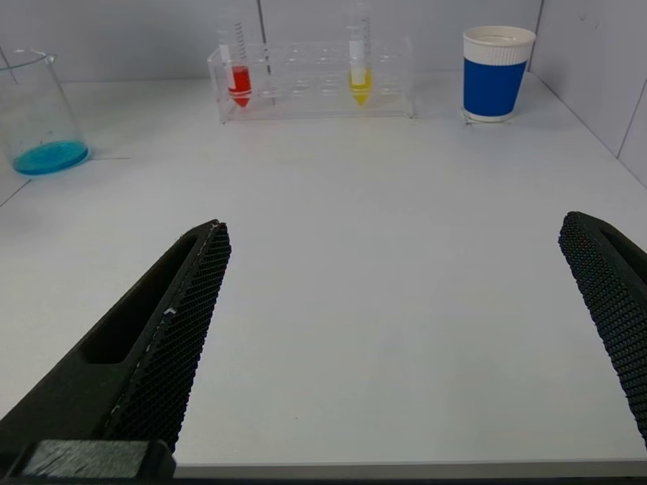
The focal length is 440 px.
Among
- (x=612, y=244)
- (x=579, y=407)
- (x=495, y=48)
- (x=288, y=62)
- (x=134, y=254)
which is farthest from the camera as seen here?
(x=288, y=62)

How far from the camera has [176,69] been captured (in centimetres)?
69.9

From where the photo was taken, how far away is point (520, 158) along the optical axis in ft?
1.407

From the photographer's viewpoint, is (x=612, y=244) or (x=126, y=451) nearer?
(x=126, y=451)

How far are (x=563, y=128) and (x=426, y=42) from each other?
0.260 meters

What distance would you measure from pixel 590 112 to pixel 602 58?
56 millimetres

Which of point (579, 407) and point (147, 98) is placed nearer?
point (579, 407)

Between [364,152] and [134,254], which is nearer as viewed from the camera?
[134,254]

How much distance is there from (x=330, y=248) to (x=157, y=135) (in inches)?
12.10

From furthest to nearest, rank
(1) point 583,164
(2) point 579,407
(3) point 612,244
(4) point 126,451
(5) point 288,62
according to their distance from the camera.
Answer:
(5) point 288,62, (1) point 583,164, (2) point 579,407, (3) point 612,244, (4) point 126,451

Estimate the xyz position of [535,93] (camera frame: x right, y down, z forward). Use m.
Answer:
(0.284, -0.199, 0.566)

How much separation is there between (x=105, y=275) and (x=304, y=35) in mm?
477

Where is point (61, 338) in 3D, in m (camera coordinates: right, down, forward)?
(-0.163, 0.060, 0.288)

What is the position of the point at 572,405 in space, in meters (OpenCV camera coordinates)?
(0.130, 0.085, 0.216)

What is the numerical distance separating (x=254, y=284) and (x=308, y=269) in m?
0.040

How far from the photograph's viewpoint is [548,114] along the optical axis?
1.667ft

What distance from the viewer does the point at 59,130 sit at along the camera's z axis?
467mm

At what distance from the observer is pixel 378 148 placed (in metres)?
0.466

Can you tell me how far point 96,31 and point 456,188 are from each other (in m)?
0.593

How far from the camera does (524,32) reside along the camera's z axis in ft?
1.566

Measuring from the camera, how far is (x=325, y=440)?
21.6 centimetres

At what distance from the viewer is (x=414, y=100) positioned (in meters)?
0.572

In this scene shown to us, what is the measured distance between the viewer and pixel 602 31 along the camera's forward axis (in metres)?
0.440
